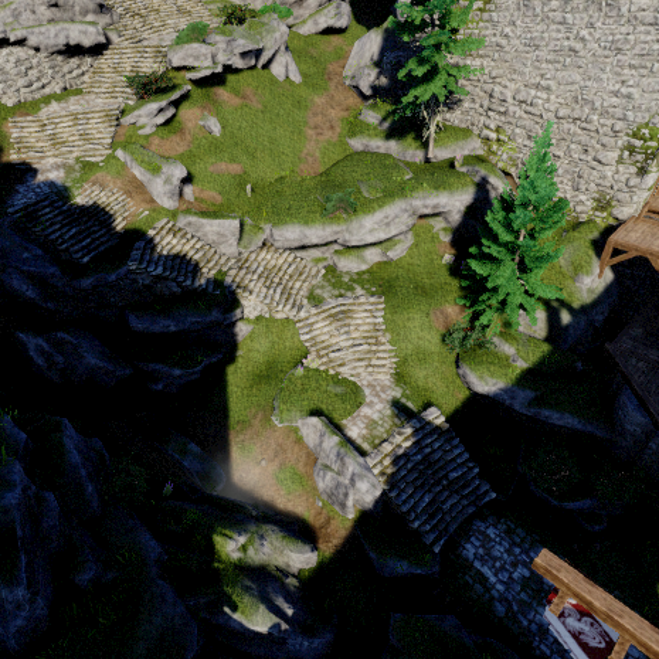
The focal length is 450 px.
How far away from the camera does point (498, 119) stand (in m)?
24.4

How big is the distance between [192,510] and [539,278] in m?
17.7

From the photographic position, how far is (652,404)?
666 inches

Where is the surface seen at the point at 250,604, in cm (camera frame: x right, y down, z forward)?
(-244, 835, 1341)

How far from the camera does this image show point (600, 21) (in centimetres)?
2006

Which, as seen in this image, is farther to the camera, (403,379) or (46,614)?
(403,379)

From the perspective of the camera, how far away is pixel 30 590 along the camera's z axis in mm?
10212

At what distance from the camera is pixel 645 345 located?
19.1m

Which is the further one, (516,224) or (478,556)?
(516,224)

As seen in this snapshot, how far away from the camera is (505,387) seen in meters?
19.2

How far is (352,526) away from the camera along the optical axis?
56.8 ft

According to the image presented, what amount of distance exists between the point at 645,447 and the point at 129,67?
30631mm

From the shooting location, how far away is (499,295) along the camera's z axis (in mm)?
19553

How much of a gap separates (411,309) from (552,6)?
47.7ft

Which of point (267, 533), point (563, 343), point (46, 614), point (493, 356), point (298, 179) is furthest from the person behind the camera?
point (298, 179)

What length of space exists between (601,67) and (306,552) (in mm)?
23642

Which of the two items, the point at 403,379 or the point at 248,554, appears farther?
the point at 403,379

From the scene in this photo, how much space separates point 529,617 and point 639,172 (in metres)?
19.4

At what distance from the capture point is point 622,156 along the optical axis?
22.0m

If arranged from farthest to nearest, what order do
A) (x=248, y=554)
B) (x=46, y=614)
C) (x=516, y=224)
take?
(x=516, y=224), (x=248, y=554), (x=46, y=614)

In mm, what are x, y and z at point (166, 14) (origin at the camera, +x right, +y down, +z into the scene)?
(-10385, -19824, 28472)

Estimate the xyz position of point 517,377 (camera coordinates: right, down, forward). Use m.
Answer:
(7.72, 2.04, 19.29)

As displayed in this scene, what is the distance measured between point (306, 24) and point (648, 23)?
20316 millimetres
